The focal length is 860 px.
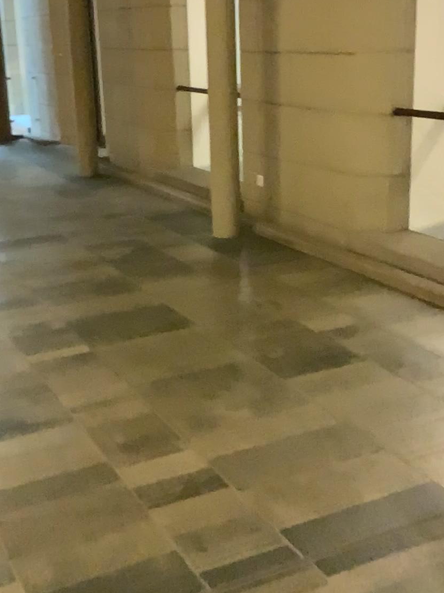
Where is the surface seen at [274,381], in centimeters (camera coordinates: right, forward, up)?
(22, 370, -36)

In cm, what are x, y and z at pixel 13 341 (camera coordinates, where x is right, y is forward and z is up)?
(-103, 425, -22)

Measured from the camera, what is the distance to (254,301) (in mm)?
4669

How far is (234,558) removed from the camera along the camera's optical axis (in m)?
2.52

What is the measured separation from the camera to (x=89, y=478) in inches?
117

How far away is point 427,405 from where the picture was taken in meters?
3.45

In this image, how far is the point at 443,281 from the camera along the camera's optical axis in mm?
4723

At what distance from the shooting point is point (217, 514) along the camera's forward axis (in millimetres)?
2742

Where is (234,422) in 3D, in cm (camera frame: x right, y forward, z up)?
(5, 336, -48)

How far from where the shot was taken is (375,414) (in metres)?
3.39

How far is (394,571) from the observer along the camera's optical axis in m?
2.43

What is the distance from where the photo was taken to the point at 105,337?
4.24 metres
